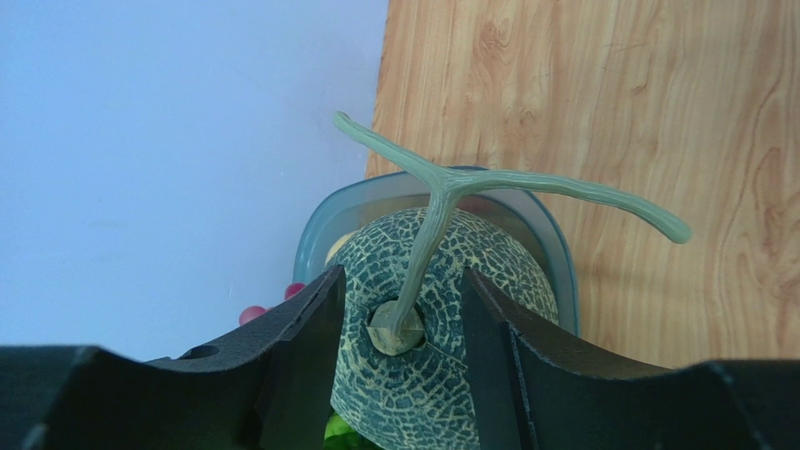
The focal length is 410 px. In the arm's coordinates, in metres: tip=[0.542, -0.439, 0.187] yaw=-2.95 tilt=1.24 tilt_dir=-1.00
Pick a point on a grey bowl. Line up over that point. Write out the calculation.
Grey bowl: pixel (566, 272)
Spot straight below the gripper: (408, 280)
Offset right in the image ≈ 0.018 m
Offset up in the image ≈ 0.008 m
Image right, in the arm's axes = (cos(yaw), sin(yaw)) = (cos(-2.95), sin(-2.95)) = (-0.982, -0.190)
Image up, in the arm's axes = (-sin(yaw), cos(yaw)) = (0.190, -0.982)
Move = offset right × image right + offset up × image up = 0.018 × (-0.982, -0.190) + 0.008 × (0.190, -0.982) = (-0.016, -0.011) m
New position = tip + move = (0.542, -0.439) + (-0.016, -0.011) = (0.526, -0.450) m
Distance to move = √((-0.016)² + (-0.011)²) = 0.019 m
Lined up before moving (within 0.02 m)? 0.019 < 0.02, so yes
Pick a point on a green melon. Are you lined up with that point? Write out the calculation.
Green melon: pixel (427, 389)
Spot straight below the gripper: (408, 280)
Offset right in the image ≈ -0.001 m
Offset up in the image ≈ -0.040 m
Image right, in the arm's axes = (cos(yaw), sin(yaw)) = (cos(-2.95), sin(-2.95)) = (-0.982, -0.190)
Image up, in the arm's axes = (-sin(yaw), cos(yaw)) = (0.190, -0.982)
Move = offset right × image right + offset up × image up = -0.001 × (-0.982, -0.190) + (-0.040) × (0.190, -0.982) = (-0.007, 0.039) m
New position = tip + move = (0.542, -0.439) + (-0.007, 0.039) = (0.535, -0.400) m
Distance to move = √((-0.007)² + 0.039²) = 0.040 m
Lined up (within 0.02 m)? 0.040 ≥ 0.02, so no
